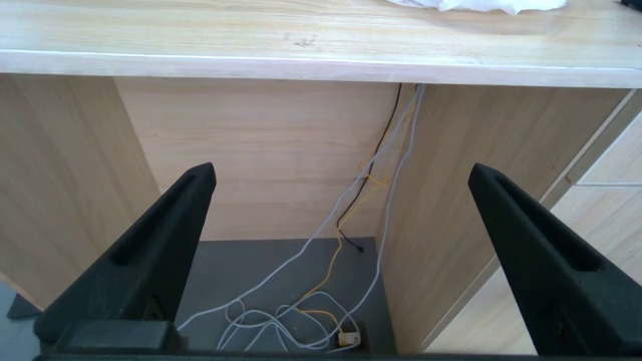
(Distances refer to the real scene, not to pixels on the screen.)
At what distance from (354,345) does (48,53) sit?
3.283ft

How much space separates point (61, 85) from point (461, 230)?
0.774m

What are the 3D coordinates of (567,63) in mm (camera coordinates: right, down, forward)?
(241, -121, 319)

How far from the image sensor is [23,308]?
0.987 m

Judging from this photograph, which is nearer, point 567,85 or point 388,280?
point 567,85

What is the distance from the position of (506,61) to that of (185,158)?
31.97 inches

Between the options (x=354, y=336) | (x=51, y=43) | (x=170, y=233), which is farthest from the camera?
(x=354, y=336)

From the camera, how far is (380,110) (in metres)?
0.837

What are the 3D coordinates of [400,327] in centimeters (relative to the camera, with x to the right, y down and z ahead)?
(24.3, 41.3, 98.2)

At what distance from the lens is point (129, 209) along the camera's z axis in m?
0.812

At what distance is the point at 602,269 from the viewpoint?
0.083 metres

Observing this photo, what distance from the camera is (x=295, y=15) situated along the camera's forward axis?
1.144ft

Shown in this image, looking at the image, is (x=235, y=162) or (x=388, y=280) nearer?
(x=235, y=162)

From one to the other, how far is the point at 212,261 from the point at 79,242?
0.535 m

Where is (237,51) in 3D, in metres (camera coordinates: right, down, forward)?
(-0.073, -0.122, 0.295)

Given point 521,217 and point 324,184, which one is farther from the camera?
point 324,184

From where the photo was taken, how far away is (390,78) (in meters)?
0.311

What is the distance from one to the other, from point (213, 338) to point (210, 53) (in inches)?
36.49

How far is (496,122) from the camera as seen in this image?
538 mm

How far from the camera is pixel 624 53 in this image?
0.333m

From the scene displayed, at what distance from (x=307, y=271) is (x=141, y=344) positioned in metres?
1.097

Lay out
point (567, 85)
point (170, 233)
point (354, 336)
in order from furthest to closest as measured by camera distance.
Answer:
point (354, 336) → point (567, 85) → point (170, 233)

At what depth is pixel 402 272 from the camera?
95.3cm
